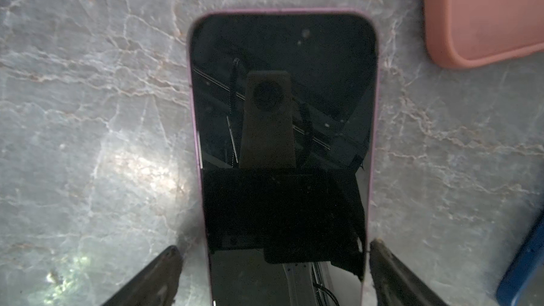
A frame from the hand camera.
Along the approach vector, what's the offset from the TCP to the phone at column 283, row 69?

about 2.6 centimetres

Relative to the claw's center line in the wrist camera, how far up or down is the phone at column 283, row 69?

up: 7.4 centimetres

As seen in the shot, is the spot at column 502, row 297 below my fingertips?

yes

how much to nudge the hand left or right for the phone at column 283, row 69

right: 0.5 centimetres

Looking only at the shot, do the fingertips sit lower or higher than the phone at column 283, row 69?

lower

